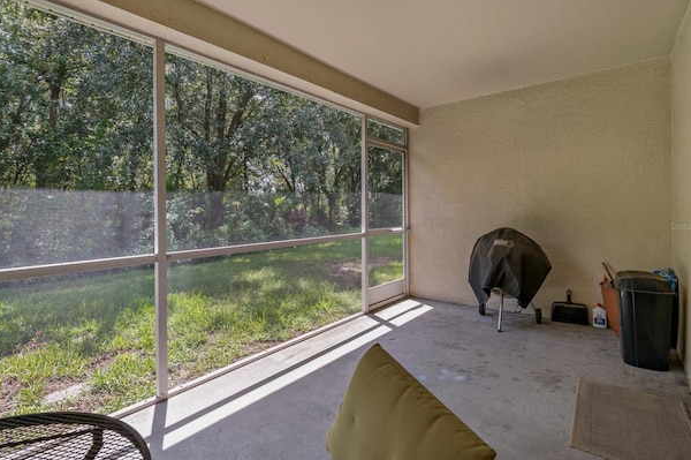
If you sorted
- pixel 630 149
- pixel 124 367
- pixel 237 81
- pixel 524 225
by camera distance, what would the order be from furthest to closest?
pixel 524 225 → pixel 630 149 → pixel 237 81 → pixel 124 367

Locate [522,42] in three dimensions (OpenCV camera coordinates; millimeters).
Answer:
(1567, -1667, 2912)

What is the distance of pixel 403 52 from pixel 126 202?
8.64 ft

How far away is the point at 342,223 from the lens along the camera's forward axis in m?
4.00

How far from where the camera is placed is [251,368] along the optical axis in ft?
9.25

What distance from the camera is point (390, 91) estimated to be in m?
4.13

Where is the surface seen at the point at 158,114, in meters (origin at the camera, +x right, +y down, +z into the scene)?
(-1.30, -0.80, 2.27)

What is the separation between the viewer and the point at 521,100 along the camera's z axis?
4034mm

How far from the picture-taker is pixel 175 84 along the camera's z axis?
2.41 metres

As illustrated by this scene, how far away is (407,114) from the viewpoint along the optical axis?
180 inches

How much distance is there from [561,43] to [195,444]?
13.6 ft

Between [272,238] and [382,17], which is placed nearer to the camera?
[382,17]

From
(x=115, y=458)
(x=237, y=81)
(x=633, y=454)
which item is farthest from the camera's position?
(x=237, y=81)

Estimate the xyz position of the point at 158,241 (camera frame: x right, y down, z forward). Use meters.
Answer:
(-1.31, 0.08, 2.30)

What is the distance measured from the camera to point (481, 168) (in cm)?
436

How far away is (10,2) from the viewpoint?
1742mm

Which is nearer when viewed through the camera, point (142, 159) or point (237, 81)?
point (142, 159)

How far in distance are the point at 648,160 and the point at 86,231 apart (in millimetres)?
4940

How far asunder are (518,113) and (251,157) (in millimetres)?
3277

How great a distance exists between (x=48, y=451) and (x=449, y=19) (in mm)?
3222

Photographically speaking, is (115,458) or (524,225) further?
(524,225)

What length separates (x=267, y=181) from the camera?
309 centimetres

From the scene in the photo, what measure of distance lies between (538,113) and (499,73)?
0.79m
